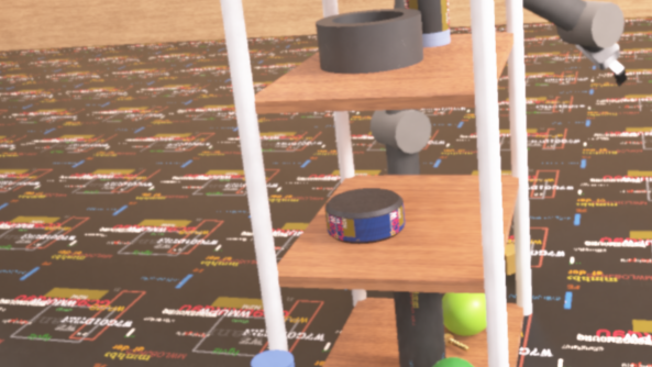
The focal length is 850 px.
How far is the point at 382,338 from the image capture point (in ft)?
3.455

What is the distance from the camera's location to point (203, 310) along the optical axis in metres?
1.204

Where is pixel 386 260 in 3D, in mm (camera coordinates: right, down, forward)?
(60, 77, 844)

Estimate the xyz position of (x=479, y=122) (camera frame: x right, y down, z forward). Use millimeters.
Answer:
(131, -52, 719)

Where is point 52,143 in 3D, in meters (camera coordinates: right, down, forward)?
(-0.711, -0.104, 2.205)

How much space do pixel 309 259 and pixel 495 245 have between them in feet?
0.668

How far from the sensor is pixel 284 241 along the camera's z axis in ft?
4.641

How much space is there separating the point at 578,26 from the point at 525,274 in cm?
48.9

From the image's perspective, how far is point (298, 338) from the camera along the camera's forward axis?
1.098m

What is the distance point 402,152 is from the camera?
56.40 inches

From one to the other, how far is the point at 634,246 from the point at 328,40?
2.128 feet

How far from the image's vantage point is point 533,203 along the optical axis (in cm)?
145.6

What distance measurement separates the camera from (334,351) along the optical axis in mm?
1038

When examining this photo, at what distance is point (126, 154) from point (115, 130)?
10.45 inches

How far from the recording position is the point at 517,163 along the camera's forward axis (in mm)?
1029

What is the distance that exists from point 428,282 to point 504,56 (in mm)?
251

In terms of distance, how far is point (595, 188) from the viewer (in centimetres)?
149.5
